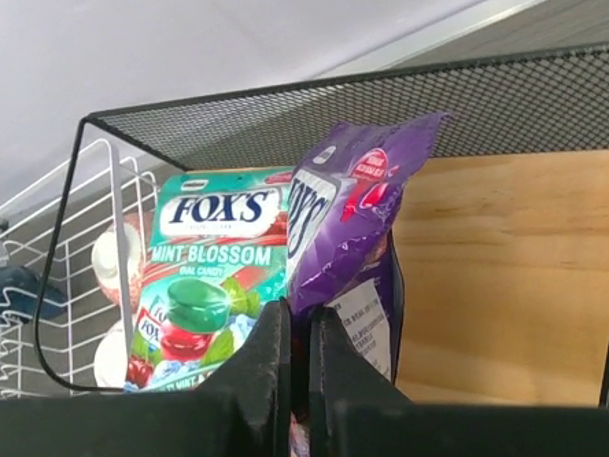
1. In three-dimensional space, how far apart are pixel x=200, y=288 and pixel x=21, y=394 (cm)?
52.8 cm
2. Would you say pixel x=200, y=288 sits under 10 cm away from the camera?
no
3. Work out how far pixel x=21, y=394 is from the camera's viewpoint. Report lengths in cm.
69.2 cm
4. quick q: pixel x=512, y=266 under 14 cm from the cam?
no
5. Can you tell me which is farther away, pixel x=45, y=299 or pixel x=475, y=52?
pixel x=45, y=299
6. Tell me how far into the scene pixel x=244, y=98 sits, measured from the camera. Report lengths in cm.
25.2 cm
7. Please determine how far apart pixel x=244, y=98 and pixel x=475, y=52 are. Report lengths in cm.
28.9 cm
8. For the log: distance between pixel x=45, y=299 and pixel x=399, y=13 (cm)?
51.4 cm
